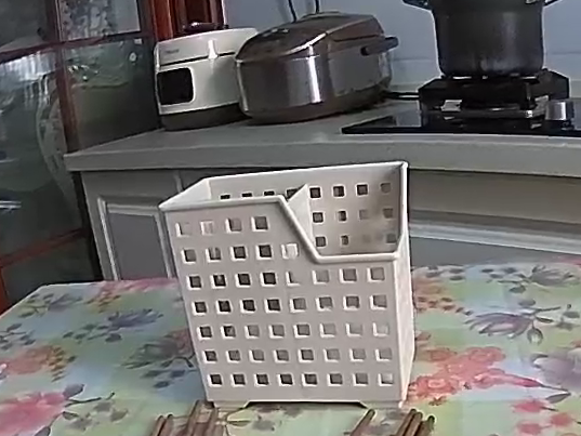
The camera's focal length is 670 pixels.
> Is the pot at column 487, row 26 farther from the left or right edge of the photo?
left
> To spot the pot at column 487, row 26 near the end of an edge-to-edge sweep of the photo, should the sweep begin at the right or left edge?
left
